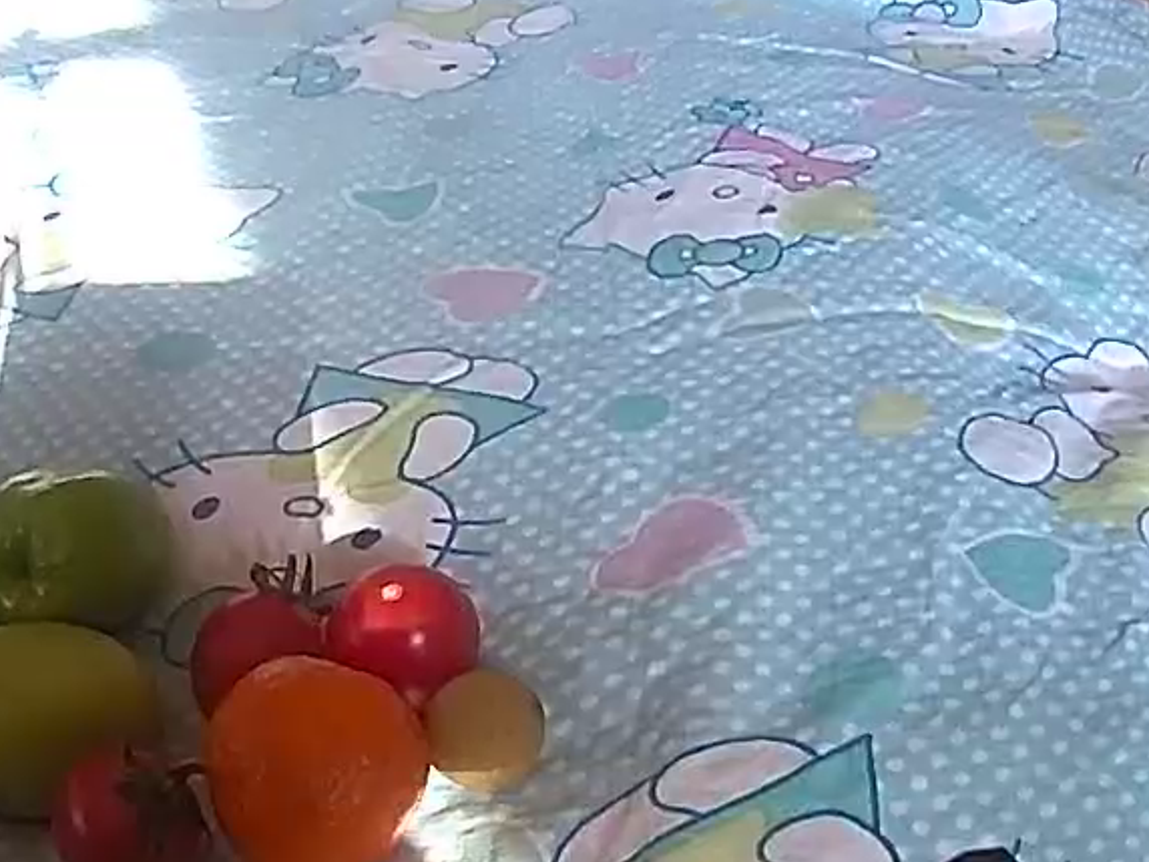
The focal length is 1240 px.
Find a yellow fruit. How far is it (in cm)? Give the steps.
Pixel: (487, 728)
Endpoints: (441, 687), (527, 772)
Apparent span = sqrt((527 - 441)^2 + (772 - 687)^2) = 121 px
Real span ≈ 2.3 cm
Depth = focal length * real span / apparent span = 1240 * 2.3 / 121 = 23.6 cm
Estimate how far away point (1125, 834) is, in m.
0.208
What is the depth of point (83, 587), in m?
0.253
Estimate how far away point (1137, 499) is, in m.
0.274
